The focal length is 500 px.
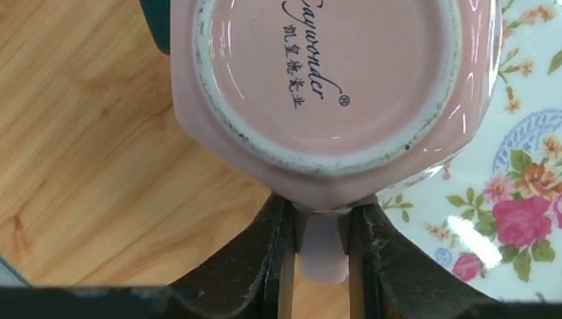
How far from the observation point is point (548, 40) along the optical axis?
0.617 ft

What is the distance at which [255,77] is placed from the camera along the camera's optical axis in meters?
0.091

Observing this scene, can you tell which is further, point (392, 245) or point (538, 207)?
point (538, 207)

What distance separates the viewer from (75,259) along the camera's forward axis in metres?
0.241

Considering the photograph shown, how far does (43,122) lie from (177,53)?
16.0 cm

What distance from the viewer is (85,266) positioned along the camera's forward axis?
0.790 feet

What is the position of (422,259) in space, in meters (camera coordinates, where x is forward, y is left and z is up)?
(0.094, -0.027, -0.019)

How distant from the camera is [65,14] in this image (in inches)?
8.45

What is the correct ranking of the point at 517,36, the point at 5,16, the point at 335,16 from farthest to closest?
the point at 5,16
the point at 517,36
the point at 335,16

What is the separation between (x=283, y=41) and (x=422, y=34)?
0.024m

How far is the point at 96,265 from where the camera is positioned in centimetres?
24.0

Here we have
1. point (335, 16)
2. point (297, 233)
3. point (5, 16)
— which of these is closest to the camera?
point (335, 16)

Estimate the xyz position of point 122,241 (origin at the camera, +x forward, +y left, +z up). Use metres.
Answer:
(0.236, 0.071, -0.037)

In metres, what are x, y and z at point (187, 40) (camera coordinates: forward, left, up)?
(0.090, 0.016, 0.021)

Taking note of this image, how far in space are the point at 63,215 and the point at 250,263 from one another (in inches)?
6.71

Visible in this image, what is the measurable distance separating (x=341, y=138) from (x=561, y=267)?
170mm

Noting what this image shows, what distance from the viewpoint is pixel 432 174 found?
207 mm

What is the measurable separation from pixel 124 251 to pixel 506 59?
0.610 ft

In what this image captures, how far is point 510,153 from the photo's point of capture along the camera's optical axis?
201mm

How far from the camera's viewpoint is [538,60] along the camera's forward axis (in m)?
0.190

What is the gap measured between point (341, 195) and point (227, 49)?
34mm

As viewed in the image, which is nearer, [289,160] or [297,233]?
[289,160]

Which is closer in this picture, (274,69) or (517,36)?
(274,69)
